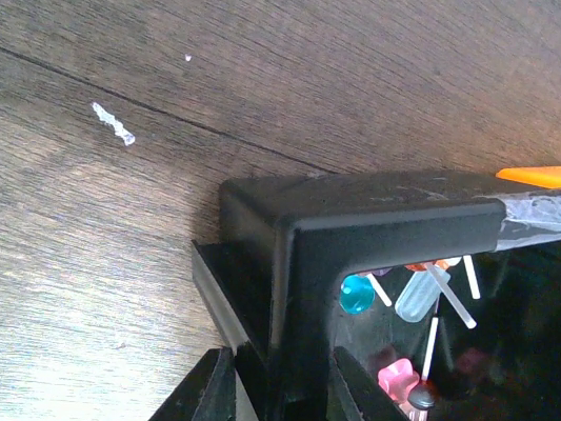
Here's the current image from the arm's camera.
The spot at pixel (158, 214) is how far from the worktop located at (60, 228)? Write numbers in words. three centimetres
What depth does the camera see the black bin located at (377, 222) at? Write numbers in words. eight centimetres
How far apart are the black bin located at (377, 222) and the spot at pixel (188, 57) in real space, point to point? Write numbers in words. eight centimetres
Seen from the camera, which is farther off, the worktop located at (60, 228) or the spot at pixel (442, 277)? the spot at pixel (442, 277)
